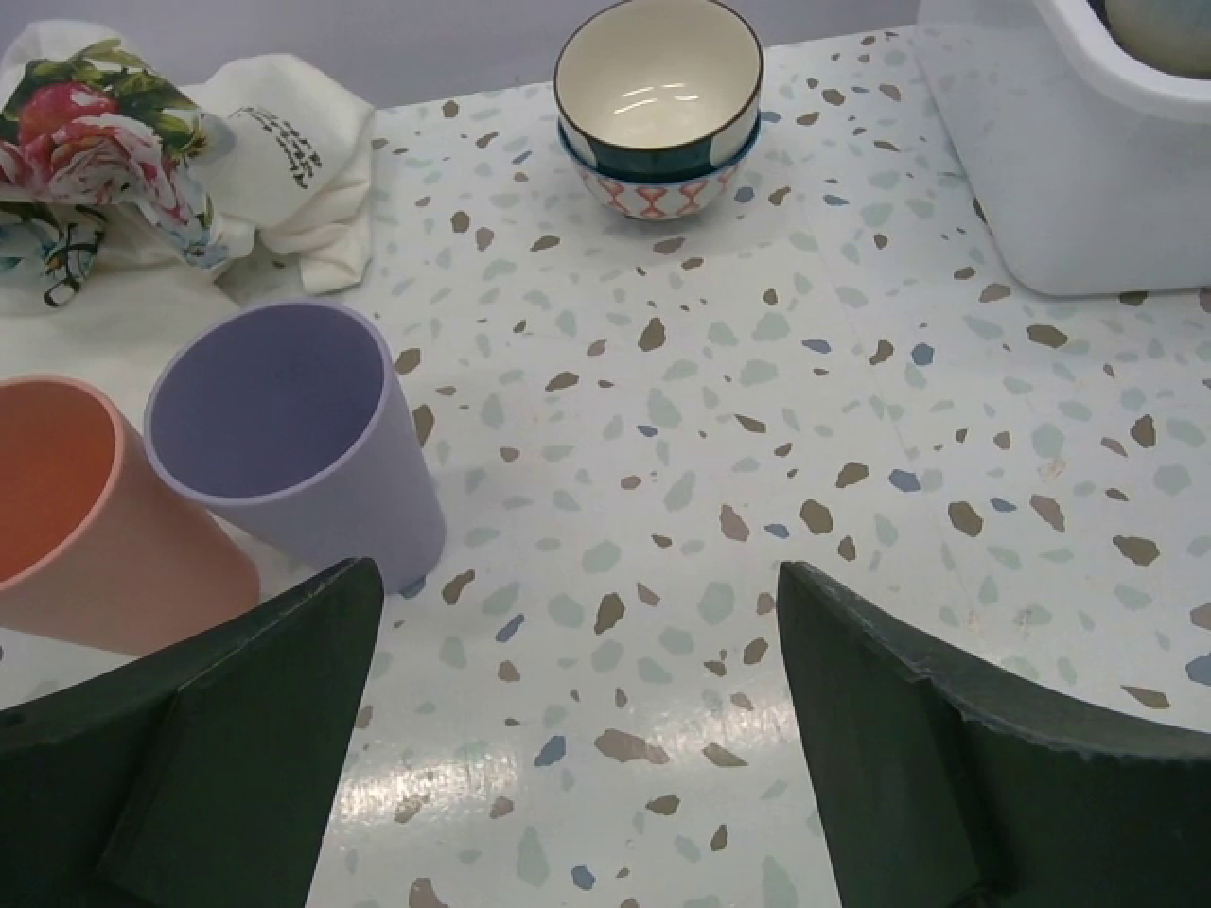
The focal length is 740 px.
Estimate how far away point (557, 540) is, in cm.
35.9
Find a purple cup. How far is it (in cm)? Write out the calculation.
Location: (279, 426)
Edges: (180, 352), (436, 500)
Size in the image = √((436 − 180)² + (500 − 352)²) = 296 px
Actual size ≈ 11.4 cm
Distance = focal length × actual size ÷ size in the image = 740 × 11.4 ÷ 296 = 28.5 cm
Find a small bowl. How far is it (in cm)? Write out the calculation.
Location: (657, 76)
Edges: (555, 90), (759, 90)
Size in the image = 759 − 555 = 204 px
Actual size ≈ 11.1 cm
Distance = focal length × actual size ÷ size in the image = 740 × 11.1 ÷ 204 = 40.3 cm
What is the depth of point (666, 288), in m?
0.435
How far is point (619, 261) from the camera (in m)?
0.447
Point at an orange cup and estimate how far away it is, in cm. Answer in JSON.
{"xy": [120, 566], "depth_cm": 25.3}
